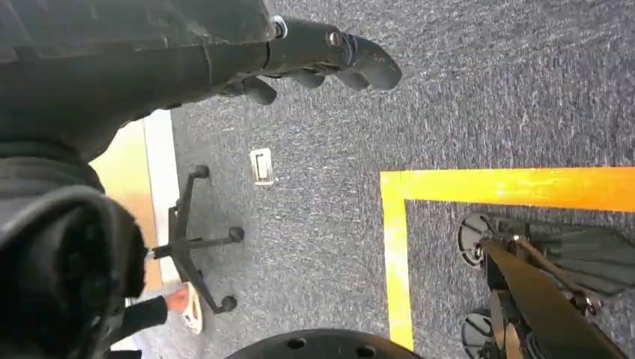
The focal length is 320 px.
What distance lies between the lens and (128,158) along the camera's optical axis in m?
1.33

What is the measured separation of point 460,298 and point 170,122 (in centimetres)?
130.2

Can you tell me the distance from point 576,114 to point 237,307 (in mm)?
1069

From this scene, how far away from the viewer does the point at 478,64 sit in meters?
0.50

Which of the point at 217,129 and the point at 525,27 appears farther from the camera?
the point at 217,129

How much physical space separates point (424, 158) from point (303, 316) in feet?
1.80

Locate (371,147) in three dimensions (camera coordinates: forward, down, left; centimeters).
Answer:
(66.4, -6.8, -10.1)

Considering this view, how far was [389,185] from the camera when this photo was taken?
25.28 inches

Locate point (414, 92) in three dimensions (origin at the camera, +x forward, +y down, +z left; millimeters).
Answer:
(585, -162, -167)

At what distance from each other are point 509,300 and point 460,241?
252 mm

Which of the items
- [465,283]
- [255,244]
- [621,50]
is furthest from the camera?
[255,244]

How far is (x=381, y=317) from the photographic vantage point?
0.69 m

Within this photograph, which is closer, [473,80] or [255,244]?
[473,80]

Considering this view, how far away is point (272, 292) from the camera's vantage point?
950mm

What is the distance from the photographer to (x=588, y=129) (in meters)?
0.42

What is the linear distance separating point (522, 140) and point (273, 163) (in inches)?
23.60

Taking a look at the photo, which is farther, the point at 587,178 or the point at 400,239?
the point at 400,239

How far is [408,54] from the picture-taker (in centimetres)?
58.4

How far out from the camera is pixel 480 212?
0.53 m

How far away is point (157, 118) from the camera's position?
4.430ft

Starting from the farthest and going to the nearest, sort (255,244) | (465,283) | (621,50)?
(255,244), (465,283), (621,50)

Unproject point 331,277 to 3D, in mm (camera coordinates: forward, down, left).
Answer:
(778, 236, -20)

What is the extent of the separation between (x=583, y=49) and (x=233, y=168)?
89.2 cm
